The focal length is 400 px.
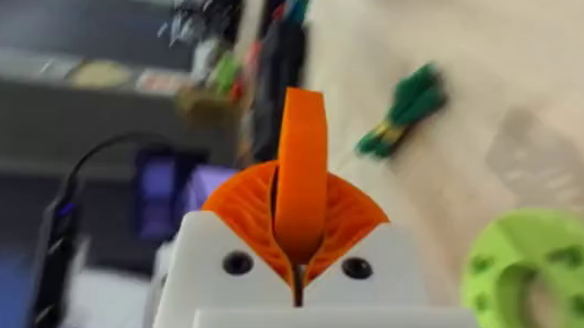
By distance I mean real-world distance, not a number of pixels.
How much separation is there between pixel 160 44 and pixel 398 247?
128.33 inches

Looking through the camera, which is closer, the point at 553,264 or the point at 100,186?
the point at 553,264

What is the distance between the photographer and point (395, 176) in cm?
35.5

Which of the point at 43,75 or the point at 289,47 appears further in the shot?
the point at 43,75

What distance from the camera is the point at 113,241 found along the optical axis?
2414 mm

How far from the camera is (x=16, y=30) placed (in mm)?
2748

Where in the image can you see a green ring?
(539, 285)

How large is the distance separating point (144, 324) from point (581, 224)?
1.130 feet

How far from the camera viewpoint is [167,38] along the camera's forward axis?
314.2 centimetres

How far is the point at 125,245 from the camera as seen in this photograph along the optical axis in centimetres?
242.2

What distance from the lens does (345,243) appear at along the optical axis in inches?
6.08

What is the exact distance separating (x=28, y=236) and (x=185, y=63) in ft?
5.109

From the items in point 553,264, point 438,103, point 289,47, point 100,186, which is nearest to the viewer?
point 553,264

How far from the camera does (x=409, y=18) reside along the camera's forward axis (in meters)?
0.360

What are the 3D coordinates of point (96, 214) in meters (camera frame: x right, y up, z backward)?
(-1.224, -0.319, -2.496)

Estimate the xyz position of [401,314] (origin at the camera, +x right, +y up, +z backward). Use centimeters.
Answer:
(3.0, -4.1, -11.0)

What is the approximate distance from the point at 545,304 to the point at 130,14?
3558 mm

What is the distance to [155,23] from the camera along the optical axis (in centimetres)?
321.2
